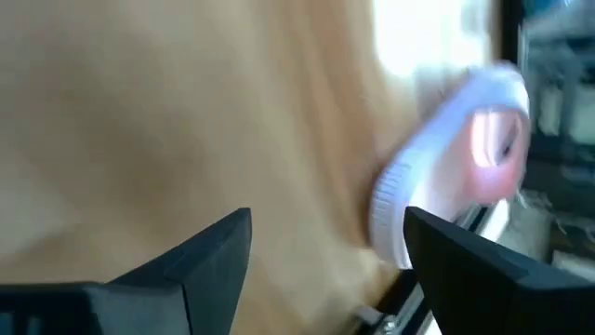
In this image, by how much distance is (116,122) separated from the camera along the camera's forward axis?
0.349 feet

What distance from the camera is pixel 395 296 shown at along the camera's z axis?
256 millimetres

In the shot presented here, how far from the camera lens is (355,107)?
0.193 metres

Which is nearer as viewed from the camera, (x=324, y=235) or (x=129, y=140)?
(x=129, y=140)

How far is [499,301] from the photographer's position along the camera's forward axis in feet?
0.202

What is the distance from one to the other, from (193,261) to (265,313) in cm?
12.6

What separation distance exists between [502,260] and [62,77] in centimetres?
13.3

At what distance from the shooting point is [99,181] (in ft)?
0.349

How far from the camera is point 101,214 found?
0.109 m

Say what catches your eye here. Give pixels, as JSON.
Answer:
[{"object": "blurred pink slide", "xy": [456, 158]}]

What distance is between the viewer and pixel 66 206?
3.99 inches

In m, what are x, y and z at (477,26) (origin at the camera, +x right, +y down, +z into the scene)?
(0.174, -0.142, 0.296)

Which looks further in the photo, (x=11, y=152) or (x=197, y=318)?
(x=11, y=152)

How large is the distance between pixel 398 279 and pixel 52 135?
264mm

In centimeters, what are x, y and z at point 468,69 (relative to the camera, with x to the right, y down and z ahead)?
(16.7, -10.1, 30.1)

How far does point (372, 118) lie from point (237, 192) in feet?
0.364

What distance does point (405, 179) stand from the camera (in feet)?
0.685

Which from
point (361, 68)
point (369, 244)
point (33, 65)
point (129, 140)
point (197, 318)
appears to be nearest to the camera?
point (197, 318)
